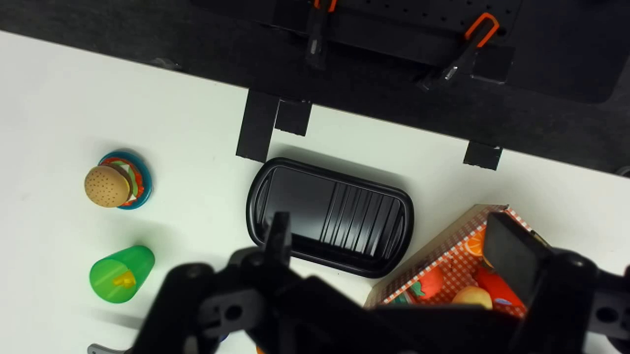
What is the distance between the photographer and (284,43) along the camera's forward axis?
4.038 ft

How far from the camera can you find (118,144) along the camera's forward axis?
1.975 ft

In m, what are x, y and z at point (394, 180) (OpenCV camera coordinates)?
(0.122, 0.003, 0.562)

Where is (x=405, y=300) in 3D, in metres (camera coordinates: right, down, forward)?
(0.135, 0.186, 0.546)

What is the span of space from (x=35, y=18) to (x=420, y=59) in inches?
58.18

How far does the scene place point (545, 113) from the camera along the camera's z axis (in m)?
1.188

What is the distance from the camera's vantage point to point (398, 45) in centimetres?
50.1

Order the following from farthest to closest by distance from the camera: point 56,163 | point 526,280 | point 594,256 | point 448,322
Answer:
point 56,163
point 594,256
point 526,280
point 448,322

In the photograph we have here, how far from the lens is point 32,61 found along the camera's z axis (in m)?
0.583

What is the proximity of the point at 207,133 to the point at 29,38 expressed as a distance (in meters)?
0.319

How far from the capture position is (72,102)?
592 millimetres

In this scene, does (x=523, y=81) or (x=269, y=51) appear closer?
(x=523, y=81)

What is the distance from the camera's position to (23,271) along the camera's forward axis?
2.240 ft

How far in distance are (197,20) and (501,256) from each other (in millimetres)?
1336

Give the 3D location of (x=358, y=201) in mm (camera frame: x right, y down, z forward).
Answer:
(67, 37, 573)

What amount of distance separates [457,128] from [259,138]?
881 mm

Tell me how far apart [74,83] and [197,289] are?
0.630 meters

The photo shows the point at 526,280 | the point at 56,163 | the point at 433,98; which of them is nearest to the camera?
the point at 526,280

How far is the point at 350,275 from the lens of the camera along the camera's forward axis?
23.93 inches

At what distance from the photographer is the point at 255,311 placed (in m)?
0.116

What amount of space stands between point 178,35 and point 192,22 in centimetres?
6.8

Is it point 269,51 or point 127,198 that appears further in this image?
point 269,51

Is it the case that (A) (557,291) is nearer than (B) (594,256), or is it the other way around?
(A) (557,291)
